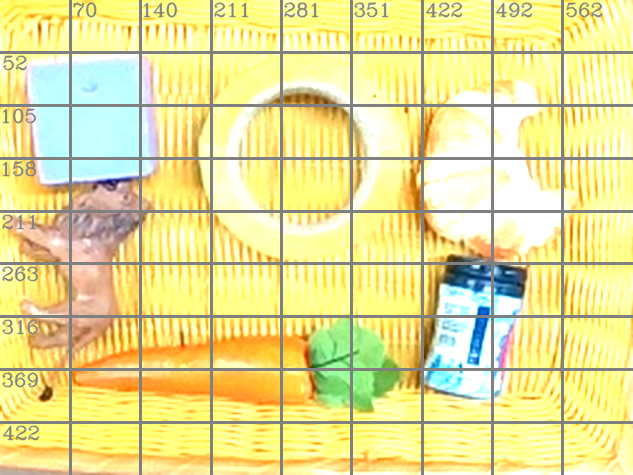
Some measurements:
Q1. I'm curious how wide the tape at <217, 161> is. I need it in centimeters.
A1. 11.6

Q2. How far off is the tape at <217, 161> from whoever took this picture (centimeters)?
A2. 55.1

